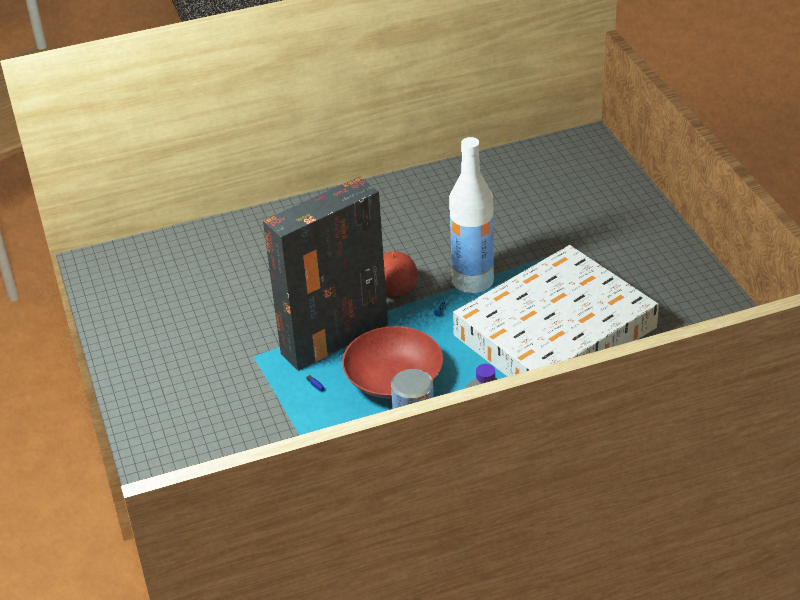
- distance camera to the bottle at (471, 225): 2.56 meters
- Euclidean the box at (327, 271)–point (317, 334): 0.13 meters
- nearer the camera, the box at (327, 271) or point (491, 164): The box at (327, 271)
- viewer distance to the bowl at (389, 357): 2.54 meters
- farther from viewpoint point (369, 259) vs point (499, 193): Point (499, 193)
